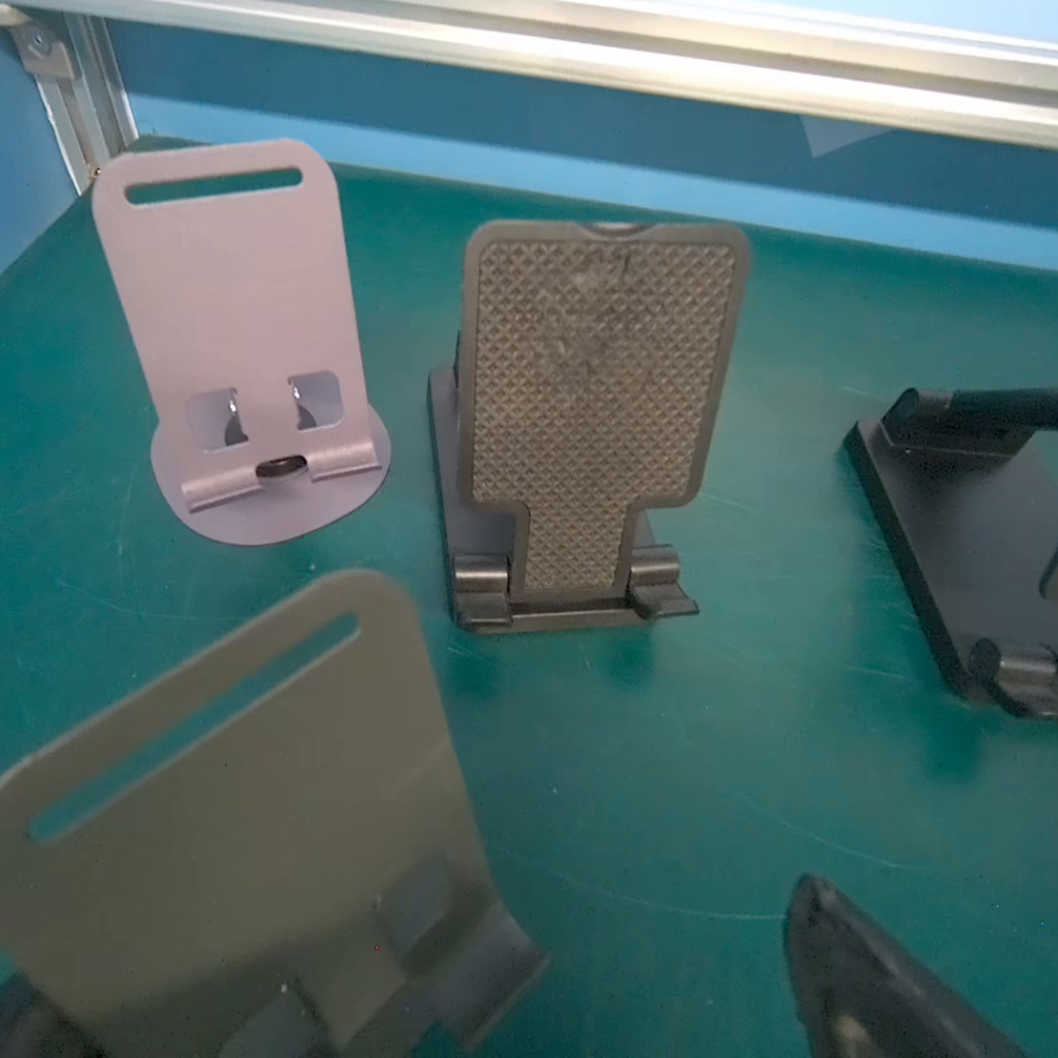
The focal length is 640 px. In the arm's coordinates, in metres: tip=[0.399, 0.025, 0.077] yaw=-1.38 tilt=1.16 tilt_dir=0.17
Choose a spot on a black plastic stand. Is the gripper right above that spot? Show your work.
Black plastic stand: at (596, 389)
Spot straight below the gripper: (434, 991)
Gap right in the image ≈ 0.034 m
Gap up in the image ≈ 0.108 m
Image right, in the arm's axes = (cos(yaw), sin(yaw)) = (cos(-1.38), sin(-1.38)) = (0.190, -0.982)
Image up, in the arm's axes = (-sin(yaw), cos(yaw)) = (0.982, 0.190)
Move = gap right × image right + gap up × image up = 0.034 × (0.190, -0.982) + 0.108 × (0.982, 0.190) = (0.113, -0.013) m
New position = tip + move = (0.399, 0.025) + (0.113, -0.013) = (0.512, 0.012) m
Distance to move = √(0.113² + (-0.013)²) = 0.114 m
Lined up (within 0.02 m)? 0.114 ≥ 0.02, so no
